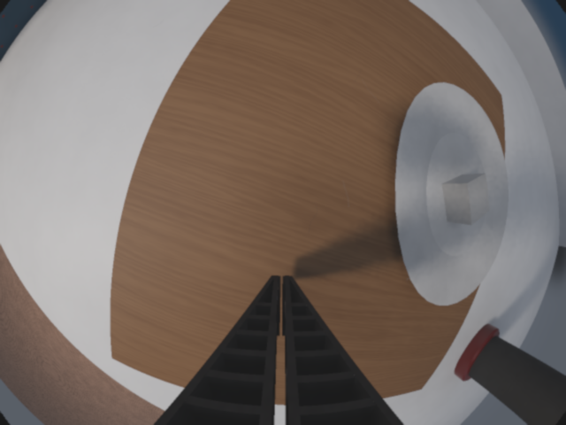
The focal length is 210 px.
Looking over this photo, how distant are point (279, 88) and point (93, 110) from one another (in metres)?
0.12

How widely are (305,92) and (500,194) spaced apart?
21.3 cm

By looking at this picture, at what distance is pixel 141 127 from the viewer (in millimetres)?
95

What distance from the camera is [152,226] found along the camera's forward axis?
0.324 ft

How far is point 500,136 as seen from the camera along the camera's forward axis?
14.9 centimetres

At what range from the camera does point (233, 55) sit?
98 millimetres

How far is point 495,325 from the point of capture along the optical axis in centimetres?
18.6

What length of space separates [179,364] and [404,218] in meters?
0.17

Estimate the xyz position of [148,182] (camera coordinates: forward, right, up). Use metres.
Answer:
(0.097, -0.071, 0.016)

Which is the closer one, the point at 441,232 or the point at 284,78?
the point at 284,78

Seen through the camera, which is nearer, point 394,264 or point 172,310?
point 172,310

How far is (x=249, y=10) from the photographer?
0.10 meters

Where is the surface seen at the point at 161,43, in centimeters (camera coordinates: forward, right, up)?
(9.0, -7.6, 10.6)

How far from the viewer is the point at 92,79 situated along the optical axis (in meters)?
0.08

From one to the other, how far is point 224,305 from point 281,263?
4.0cm

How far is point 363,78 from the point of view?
0.370 ft

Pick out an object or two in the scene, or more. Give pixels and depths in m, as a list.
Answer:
- block [466,198]: 0.105 m
- plate [434,159]: 0.122 m
